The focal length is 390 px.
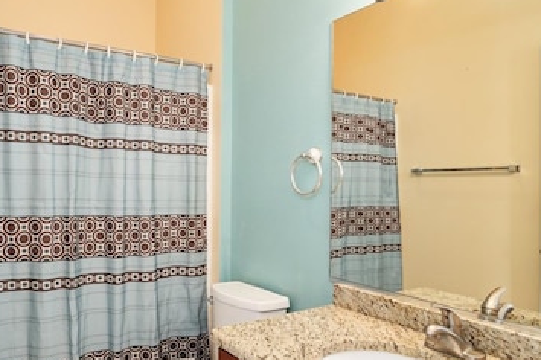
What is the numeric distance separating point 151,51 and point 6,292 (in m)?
1.95

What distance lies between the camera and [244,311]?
1.67 meters

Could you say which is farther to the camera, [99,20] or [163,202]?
[99,20]

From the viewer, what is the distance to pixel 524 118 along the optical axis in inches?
43.7

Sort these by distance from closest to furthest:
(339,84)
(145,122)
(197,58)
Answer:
1. (339,84)
2. (145,122)
3. (197,58)

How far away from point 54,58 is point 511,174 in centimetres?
173

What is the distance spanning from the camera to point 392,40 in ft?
4.58

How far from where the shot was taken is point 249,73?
199 cm

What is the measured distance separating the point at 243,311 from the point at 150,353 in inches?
23.4

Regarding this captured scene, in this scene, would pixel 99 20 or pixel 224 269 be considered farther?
pixel 99 20

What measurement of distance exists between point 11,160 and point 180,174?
0.79m

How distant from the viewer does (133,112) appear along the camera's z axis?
6.05 feet

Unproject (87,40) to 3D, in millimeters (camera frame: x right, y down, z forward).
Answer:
(-1241, -936, 2477)

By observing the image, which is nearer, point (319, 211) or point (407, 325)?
point (407, 325)

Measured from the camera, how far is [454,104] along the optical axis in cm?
125

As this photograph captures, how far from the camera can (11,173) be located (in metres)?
1.50

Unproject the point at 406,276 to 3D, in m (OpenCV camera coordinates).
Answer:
(0.41, 0.31, 1.34)

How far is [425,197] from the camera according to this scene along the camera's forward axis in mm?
1317

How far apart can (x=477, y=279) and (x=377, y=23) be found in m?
0.87

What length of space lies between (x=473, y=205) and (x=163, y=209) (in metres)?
1.32

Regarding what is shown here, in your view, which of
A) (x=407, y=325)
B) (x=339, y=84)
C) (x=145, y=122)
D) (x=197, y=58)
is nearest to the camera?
(x=407, y=325)

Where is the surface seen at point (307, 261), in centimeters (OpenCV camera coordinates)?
(13, 34, 167)

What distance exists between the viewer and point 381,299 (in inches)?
52.7
